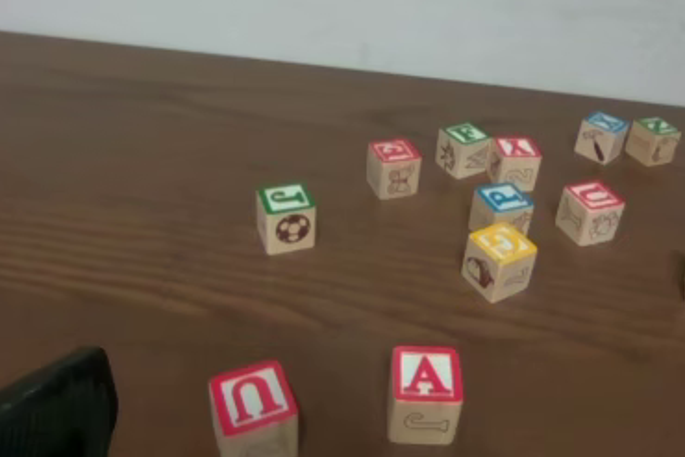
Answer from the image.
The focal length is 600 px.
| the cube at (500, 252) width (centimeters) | 5 |
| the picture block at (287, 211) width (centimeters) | 3 |
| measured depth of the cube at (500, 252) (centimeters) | 34 |
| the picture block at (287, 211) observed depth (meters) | 0.36 |
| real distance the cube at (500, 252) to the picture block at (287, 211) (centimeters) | 13 |
